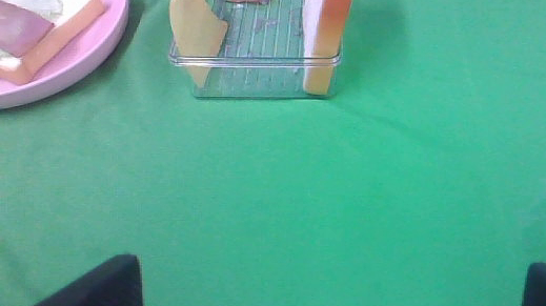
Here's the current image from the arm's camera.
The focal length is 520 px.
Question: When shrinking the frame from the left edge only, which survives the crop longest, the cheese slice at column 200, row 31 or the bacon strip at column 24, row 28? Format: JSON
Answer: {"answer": "the cheese slice"}

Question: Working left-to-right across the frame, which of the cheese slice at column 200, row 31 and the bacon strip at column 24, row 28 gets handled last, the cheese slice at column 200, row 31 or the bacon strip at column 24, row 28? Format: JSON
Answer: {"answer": "the cheese slice"}

